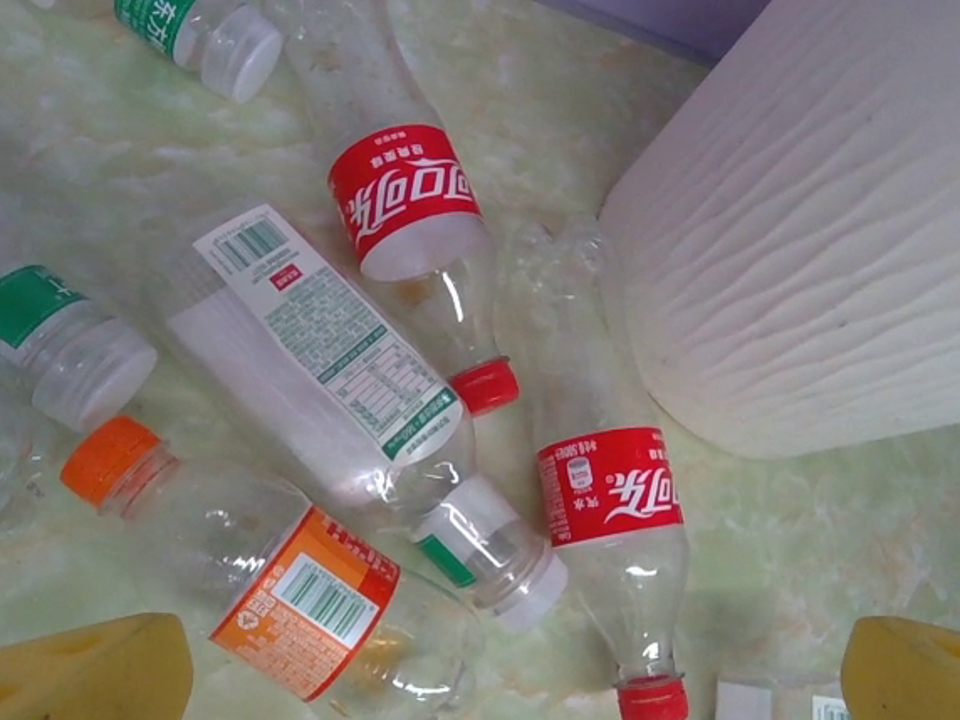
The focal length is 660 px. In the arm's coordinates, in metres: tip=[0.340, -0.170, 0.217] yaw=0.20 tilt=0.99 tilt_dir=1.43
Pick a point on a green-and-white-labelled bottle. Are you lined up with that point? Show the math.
Green-and-white-labelled bottle: at (329, 361)
Going straight down, the gripper lands at: (312, 644)
Gap right in the image ≈ -0.007 m, ignoring height (the point only appears right of the landing spot because of the viewpoint)
Gap up in the image ≈ 0.099 m
Image right, in the arm's axes = (cos(yaw), sin(yaw)) = (cos(0.20), sin(0.20)) = (0.980, 0.199)
Image up, in the arm's axes = (-sin(yaw), cos(yaw)) = (-0.199, 0.980)
Move = gap right · image right + gap up · image up = -0.007 · (0.980, 0.199) + 0.099 · (-0.199, 0.980) = (-0.027, 0.096) m
Goal = tip + move = (0.340, -0.170) + (-0.027, 0.096) = (0.313, -0.074) m
Distance to move = √((-0.027)² + 0.096²) = 0.100 m
Lined up (within 0.02 m)? 0.100 ≥ 0.02, so no
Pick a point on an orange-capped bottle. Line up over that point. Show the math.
Orange-capped bottle: at (287, 588)
Going straight down, the gripper lands at: (312, 644)
Gap right in the image ≈ -0.011 m
Gap up in the image ≈ 0.017 m
Image right, in the arm's axes = (cos(yaw), sin(yaw)) = (cos(0.20), sin(0.20)) = (0.980, 0.199)
Image up, in the arm's axes = (-sin(yaw), cos(yaw)) = (-0.199, 0.980)
Move = gap right · image right + gap up · image up = -0.011 · (0.980, 0.199) + 0.017 · (-0.199, 0.980) = (-0.014, 0.014) m
Goal = tip + move = (0.340, -0.170) + (-0.014, 0.014) = (0.326, -0.156) m
Distance to move = √((-0.014)² + 0.014²) = 0.01980 m
Lined up already (within 0.02 m)? 0.01980 < 0.02, so yes
